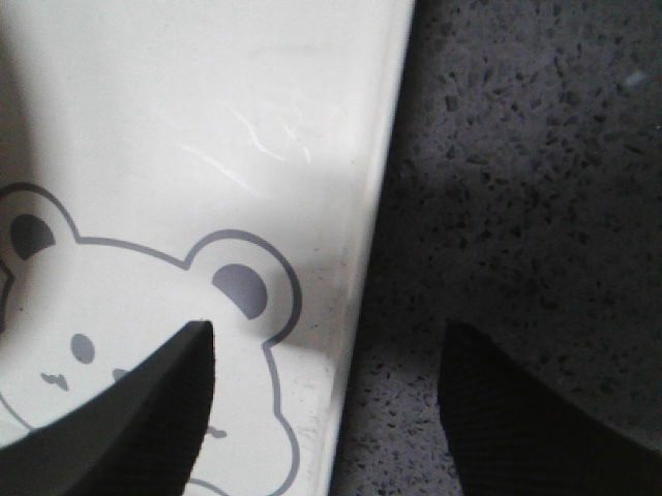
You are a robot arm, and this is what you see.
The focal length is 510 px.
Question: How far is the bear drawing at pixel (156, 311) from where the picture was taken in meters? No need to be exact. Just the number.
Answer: 0.16

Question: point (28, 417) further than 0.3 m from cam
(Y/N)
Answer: N

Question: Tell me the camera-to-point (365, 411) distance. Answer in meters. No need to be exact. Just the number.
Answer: 0.15

